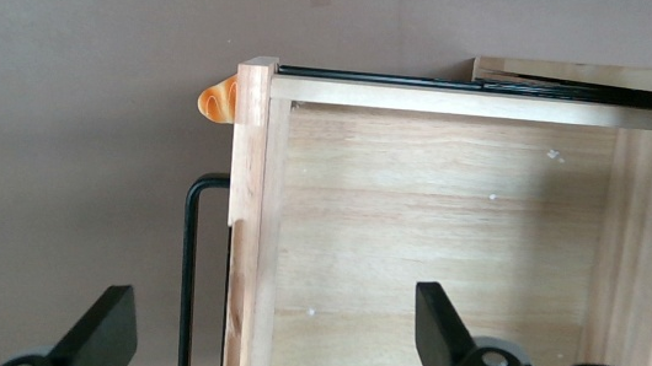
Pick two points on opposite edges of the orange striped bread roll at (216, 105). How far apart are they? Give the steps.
Actual size: about 4.4 cm
Edge pixels: (215, 122), (218, 84)
Size in pixels = sqrt((218 - 215)^2 + (122 - 84)^2) = 38 px
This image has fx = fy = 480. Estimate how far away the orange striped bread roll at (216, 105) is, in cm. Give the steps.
Distance = focal length * actual size / size in pixels = 480 * 4.4 / 38 = 55.6 cm
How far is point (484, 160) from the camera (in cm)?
37.3
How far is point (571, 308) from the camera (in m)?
0.40
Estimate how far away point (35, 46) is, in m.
0.56
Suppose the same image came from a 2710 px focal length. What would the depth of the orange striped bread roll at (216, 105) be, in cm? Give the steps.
Distance = focal length * actual size / size in pixels = 2710 * 4.4 / 38 = 313.8 cm
